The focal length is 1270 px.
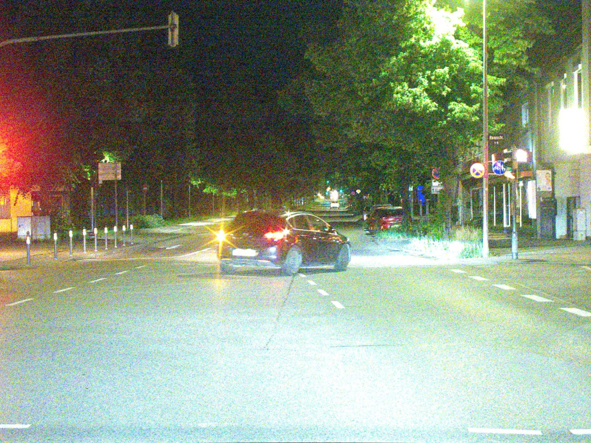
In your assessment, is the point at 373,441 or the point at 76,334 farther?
the point at 76,334

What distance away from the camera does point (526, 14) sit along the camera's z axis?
139 ft

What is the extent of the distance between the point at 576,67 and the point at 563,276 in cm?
1992

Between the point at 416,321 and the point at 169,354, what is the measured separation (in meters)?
4.97

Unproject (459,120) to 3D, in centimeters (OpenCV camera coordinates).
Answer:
(515, -317, 3979)

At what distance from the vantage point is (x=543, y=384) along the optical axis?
10.9 m

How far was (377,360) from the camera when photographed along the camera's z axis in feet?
40.4

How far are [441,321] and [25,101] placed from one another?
145 feet

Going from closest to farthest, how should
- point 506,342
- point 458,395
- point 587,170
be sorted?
point 458,395, point 506,342, point 587,170

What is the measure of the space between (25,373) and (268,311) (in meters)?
7.25

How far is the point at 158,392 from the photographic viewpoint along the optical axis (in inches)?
403

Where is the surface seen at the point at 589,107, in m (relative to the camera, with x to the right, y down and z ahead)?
(10.24, -3.95, 44.10)

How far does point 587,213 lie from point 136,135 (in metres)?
27.8

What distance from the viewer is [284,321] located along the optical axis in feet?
54.6

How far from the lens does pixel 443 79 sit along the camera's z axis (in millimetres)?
39142

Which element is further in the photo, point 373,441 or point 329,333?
point 329,333

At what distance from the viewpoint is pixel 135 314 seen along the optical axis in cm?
1743

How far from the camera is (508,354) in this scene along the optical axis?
1306 cm

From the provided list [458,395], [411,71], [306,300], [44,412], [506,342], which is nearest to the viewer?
[44,412]

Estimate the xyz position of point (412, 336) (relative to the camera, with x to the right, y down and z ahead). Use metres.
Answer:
(1.36, 1.33, 14.73)

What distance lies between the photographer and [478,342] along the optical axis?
14159mm

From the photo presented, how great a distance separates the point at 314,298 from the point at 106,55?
39450 mm

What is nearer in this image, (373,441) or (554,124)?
(373,441)
